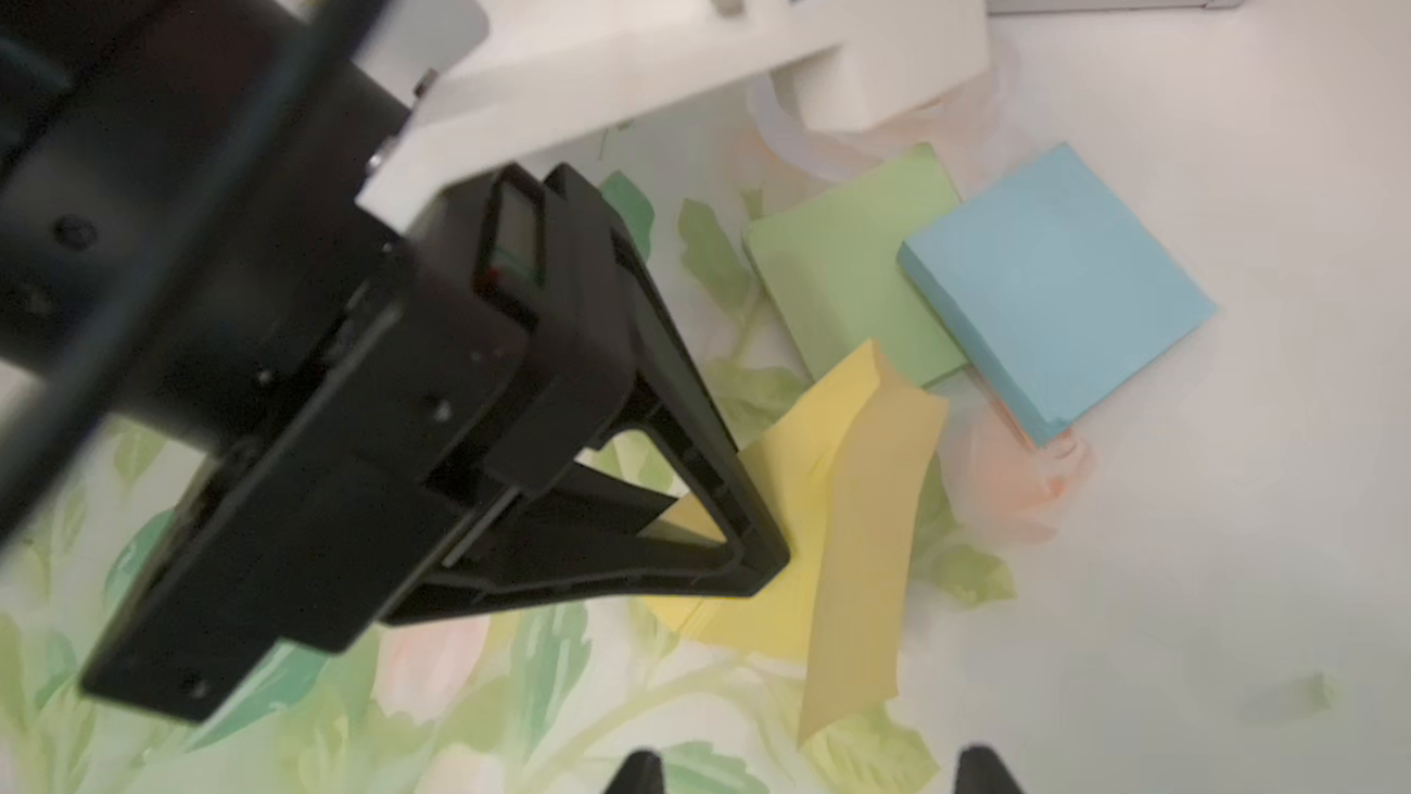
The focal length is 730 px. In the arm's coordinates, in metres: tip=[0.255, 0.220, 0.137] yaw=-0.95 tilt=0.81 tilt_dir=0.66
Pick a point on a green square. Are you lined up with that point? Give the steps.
Green square: at (823, 253)
Going straight down, the gripper lands at: (827, 713)
Offset right in the picture ≈ -0.002 m
Offset up in the picture ≈ 0.139 m
Picture right, in the arm's axes = (cos(yaw), sin(yaw)) = (cos(-0.95), sin(-0.95)) = (0.582, -0.813)
Picture up, in the arm's axes = (-sin(yaw), cos(yaw)) = (0.813, 0.582)
Move = offset right * picture right + offset up * picture up = -0.002 * (0.582, -0.813) + 0.139 * (0.813, 0.582) = (0.112, 0.083) m
New position = tip + move = (0.255, 0.220) + (0.112, 0.083) = (0.367, 0.303) m
Distance to move = sqrt(0.112^2 + 0.083^2) = 0.139 m
Lined up (within 0.02 m)? 0.139 >= 0.02, so no
